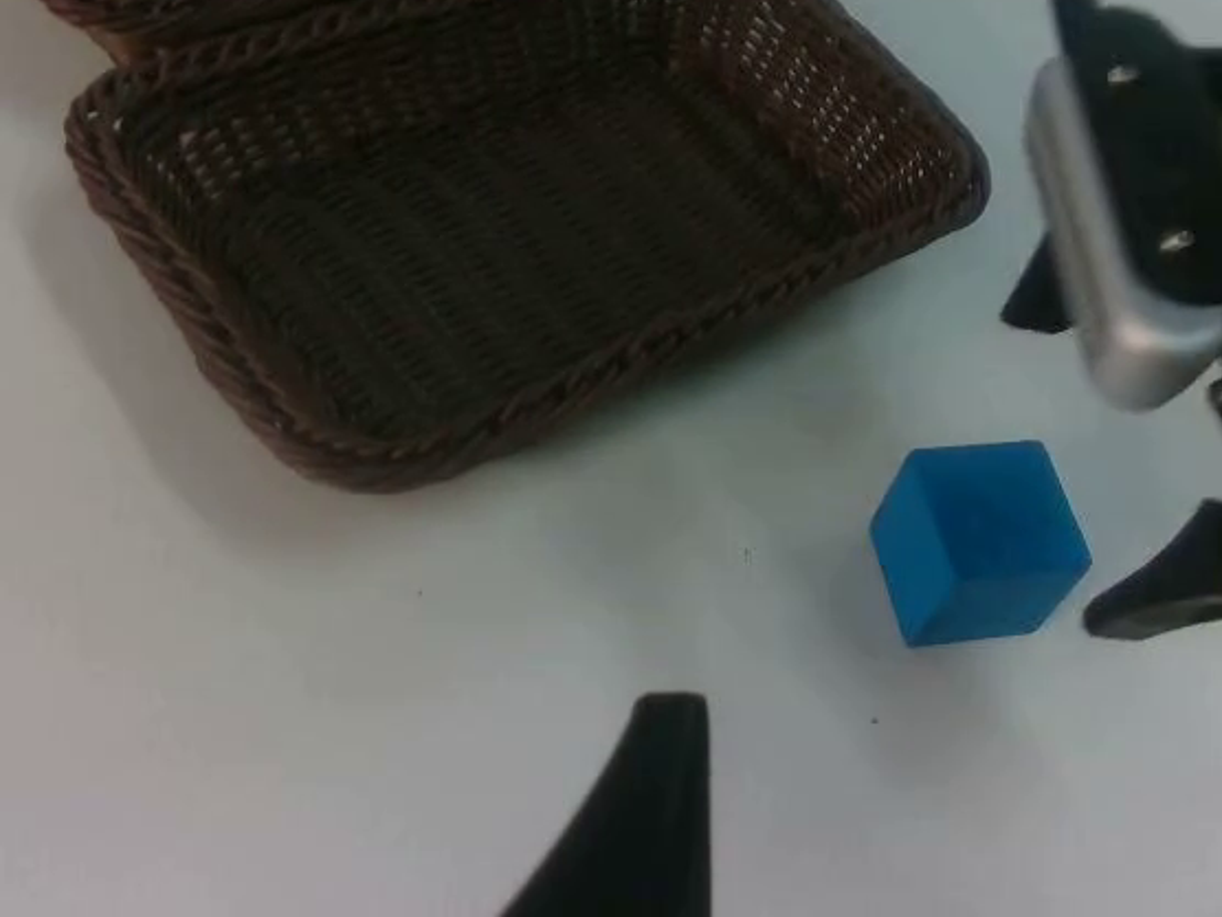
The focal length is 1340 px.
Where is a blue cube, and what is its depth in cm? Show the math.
Pixel: (979, 542)
Edges: (876, 554), (1079, 527)
Span in pixels = sqrt((1079 - 876)**2 + (554 - 527)**2) = 205 px
Real span ~ 6.9 cm
Depth = focal length * real span / span in pixels = 1340 * 6.9 / 205 = 45.1 cm
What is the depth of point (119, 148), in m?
0.442
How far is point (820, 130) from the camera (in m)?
0.562
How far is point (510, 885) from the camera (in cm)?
38.7
